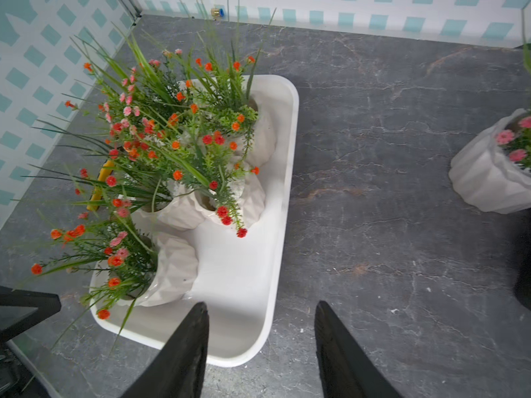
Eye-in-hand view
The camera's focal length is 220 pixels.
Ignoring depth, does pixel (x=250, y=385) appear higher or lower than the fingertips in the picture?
Lower
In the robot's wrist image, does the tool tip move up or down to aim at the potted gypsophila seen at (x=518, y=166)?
Up
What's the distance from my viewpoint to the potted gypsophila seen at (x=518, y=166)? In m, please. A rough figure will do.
0.22 m
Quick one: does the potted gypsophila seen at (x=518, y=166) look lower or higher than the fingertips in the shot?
Higher
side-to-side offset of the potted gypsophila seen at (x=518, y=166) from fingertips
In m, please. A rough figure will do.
0.25 m to the right
